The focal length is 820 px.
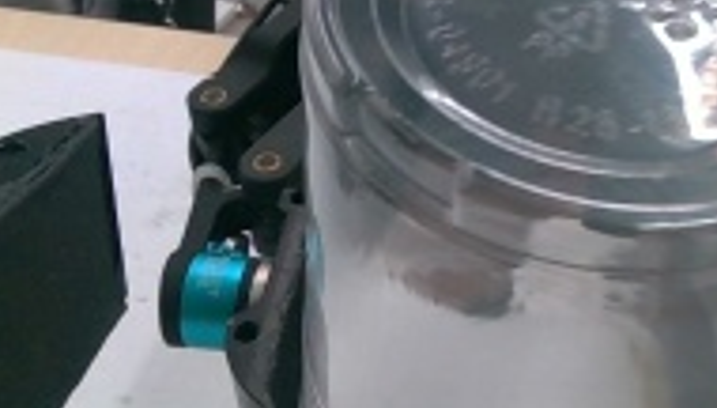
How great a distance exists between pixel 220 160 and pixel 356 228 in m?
0.07

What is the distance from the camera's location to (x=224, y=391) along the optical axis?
1.010ft

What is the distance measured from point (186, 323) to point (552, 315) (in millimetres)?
79

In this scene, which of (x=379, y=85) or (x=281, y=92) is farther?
(x=281, y=92)

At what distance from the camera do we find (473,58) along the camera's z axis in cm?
9.1

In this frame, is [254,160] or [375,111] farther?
[254,160]

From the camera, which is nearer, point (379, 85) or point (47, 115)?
point (379, 85)

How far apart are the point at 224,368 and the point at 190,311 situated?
0.18 metres

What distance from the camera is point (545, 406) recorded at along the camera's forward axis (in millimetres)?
99

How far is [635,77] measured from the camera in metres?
0.09

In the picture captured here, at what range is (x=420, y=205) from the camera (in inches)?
3.40

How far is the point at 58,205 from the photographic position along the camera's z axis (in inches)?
3.50

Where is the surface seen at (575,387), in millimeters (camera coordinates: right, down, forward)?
(26, 21, 97)

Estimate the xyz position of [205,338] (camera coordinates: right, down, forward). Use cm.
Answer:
(-2.7, 2.4, 15.1)

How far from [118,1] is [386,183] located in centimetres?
199.7

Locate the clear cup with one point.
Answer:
(571, 221)

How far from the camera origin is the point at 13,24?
60.2 cm

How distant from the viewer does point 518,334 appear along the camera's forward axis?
92 mm
